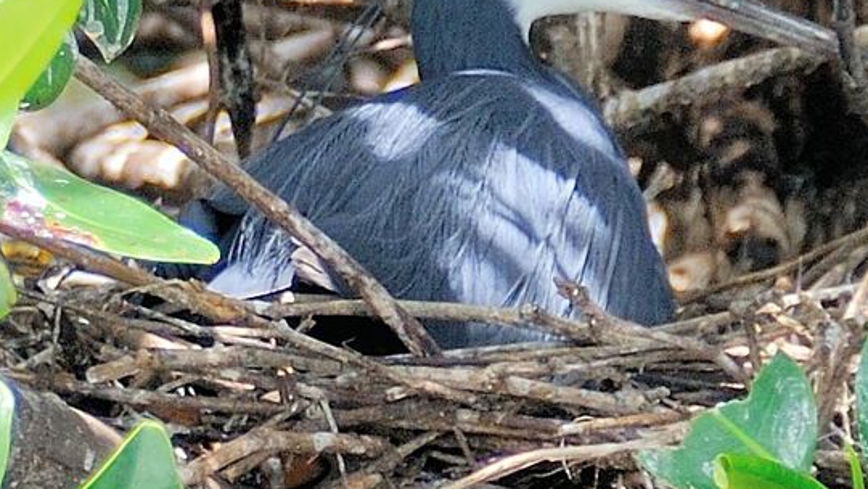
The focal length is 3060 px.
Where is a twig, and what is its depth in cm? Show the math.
Position in the image: (261, 201)
Edge pixels: (79, 57), (436, 346)
Size in the image = sqrt((436 - 79)^2 + (346 - 57)^2) = 459 px
Physical size: about 16.1 cm
Depth = focal length * physical size / size in the image = 3060 * 16.1 / 459 = 107.3 cm
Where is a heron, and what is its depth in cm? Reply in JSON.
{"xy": [487, 131], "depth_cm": 137.6}
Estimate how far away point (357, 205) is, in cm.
133.2
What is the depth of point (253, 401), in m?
1.173
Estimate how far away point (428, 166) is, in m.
1.343
